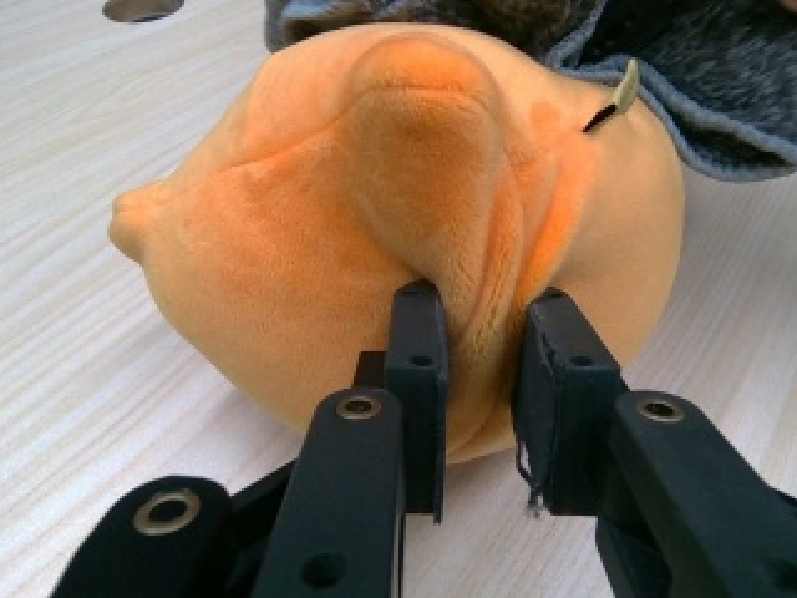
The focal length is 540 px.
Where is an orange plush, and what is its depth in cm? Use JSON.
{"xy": [399, 165], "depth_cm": 8.9}
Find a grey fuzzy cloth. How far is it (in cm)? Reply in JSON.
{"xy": [728, 56], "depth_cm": 14.7}
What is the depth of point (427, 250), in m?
0.094
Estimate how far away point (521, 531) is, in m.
0.150
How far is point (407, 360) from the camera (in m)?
0.078
